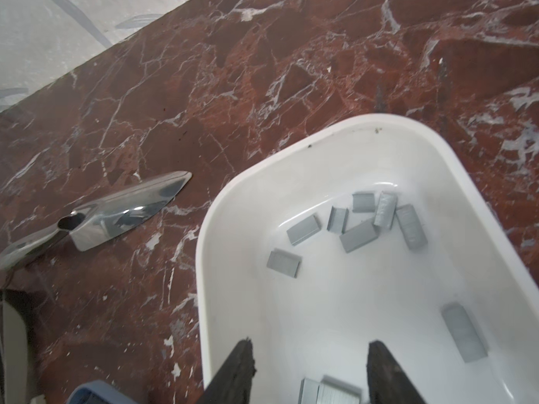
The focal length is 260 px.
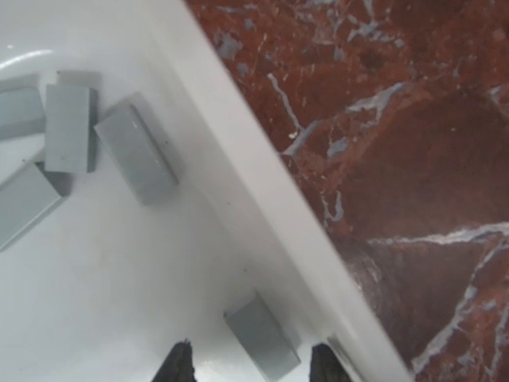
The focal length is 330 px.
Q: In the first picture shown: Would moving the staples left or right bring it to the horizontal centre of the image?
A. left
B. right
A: A.
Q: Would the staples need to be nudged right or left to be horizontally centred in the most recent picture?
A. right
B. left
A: A.
